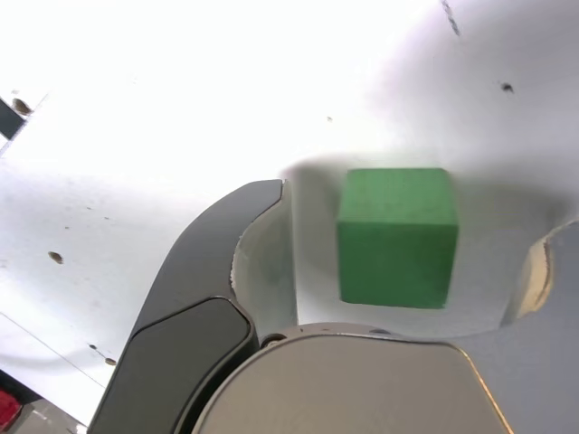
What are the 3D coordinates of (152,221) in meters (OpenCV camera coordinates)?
(-0.074, 0.002, 0.194)

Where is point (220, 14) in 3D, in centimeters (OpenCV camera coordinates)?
(-2.4, -7.4, 12.8)

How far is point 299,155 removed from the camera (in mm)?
153

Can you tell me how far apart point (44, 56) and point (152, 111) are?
0.051m

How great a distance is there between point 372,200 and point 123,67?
11.6 cm

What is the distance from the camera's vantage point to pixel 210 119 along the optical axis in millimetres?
152

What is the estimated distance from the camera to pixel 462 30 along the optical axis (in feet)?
0.376

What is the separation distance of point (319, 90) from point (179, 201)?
91mm

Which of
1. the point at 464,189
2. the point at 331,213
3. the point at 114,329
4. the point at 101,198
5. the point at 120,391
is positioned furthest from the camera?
the point at 114,329

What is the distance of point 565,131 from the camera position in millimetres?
125

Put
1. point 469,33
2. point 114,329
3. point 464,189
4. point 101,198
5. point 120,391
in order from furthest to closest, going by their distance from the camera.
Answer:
point 114,329, point 101,198, point 464,189, point 469,33, point 120,391

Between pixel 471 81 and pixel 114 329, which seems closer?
pixel 471 81

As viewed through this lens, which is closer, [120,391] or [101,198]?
[120,391]

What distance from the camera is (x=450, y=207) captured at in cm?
11.5

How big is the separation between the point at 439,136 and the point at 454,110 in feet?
0.036

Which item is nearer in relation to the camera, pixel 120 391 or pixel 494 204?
pixel 120 391

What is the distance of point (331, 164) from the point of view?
152mm

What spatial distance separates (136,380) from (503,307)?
0.176 metres

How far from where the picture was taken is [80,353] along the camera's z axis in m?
0.302

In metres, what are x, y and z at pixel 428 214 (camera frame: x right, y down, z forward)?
(0.045, -0.001, 0.112)

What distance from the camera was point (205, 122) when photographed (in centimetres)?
15.3

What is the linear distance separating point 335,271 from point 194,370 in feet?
0.428

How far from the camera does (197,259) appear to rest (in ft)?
0.282
